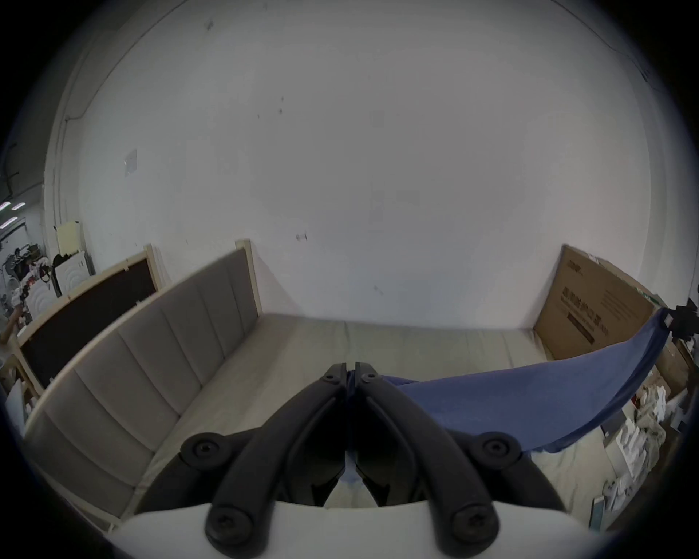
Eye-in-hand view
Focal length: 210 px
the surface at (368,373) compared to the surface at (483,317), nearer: the surface at (368,373)
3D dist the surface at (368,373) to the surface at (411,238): 74.7 centimetres
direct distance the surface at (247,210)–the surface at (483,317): 120.5 centimetres
